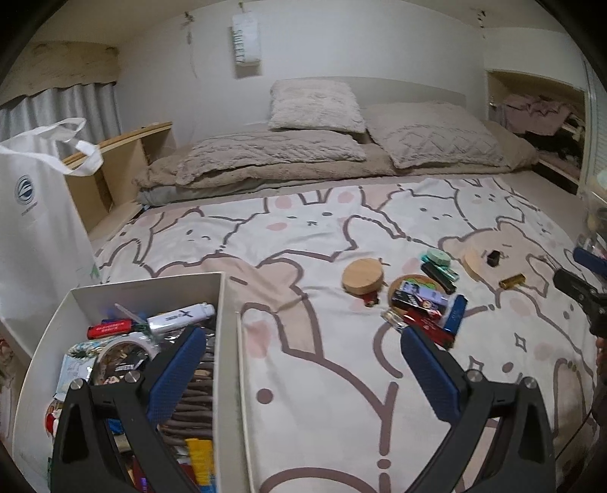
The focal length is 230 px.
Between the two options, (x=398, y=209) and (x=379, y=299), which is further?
(x=398, y=209)

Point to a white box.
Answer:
(228, 341)

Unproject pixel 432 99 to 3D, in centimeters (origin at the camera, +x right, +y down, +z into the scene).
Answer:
(75.1, -91.6, 93.8)

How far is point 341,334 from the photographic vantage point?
0.294m

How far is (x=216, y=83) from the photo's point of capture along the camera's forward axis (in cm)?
84.3

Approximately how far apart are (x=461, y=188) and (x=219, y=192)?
82.1cm

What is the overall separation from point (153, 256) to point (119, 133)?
101.3 centimetres

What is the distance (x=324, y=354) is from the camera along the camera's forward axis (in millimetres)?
272

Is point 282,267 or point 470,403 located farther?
point 282,267

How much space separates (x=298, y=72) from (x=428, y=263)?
1.061 metres

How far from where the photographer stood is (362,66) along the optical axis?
0.840m

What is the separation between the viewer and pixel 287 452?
175mm

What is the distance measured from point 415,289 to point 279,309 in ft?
0.670

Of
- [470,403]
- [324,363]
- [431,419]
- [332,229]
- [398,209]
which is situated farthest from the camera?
[398,209]

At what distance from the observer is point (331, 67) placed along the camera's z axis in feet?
2.770

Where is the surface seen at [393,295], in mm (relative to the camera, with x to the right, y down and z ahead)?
(132, 51, 310)

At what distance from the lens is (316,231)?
19.67 inches

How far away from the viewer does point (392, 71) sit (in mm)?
853
